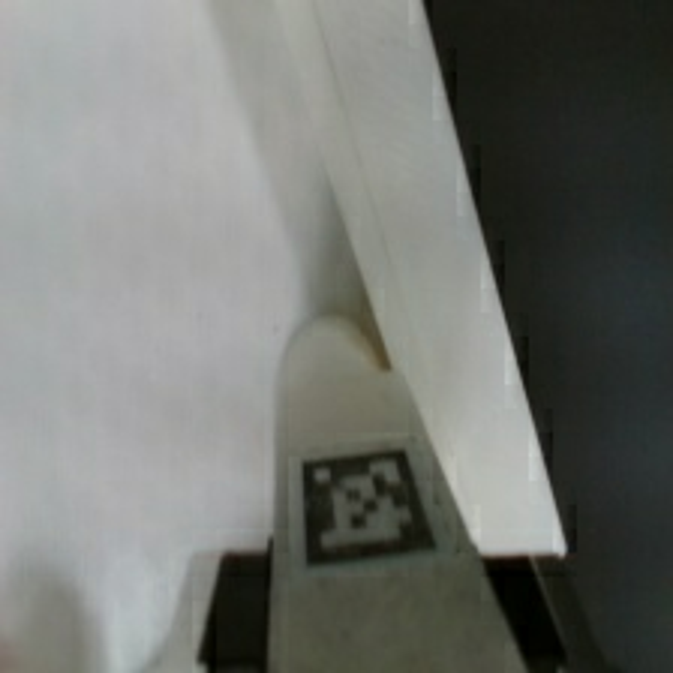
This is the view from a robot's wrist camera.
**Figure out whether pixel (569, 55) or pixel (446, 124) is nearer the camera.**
pixel (446, 124)

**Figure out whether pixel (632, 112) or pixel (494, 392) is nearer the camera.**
pixel (494, 392)

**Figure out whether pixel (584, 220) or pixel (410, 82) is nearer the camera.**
pixel (410, 82)

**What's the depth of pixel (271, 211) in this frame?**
12.8cm

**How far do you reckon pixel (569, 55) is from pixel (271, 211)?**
8.7cm

